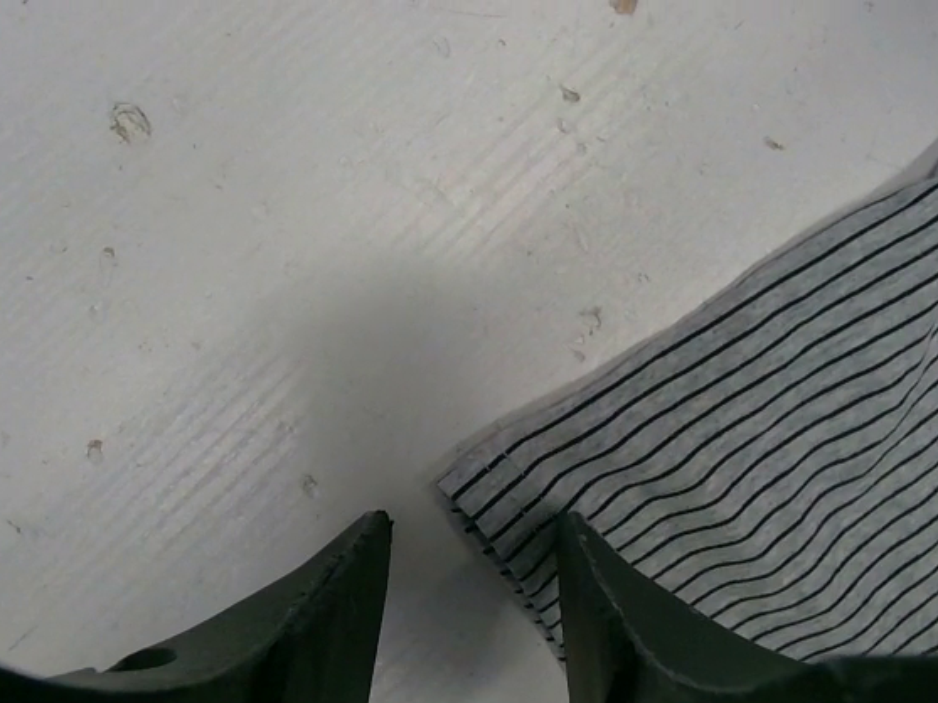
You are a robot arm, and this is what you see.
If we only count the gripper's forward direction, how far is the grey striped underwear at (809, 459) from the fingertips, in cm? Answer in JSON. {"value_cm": 1.9}
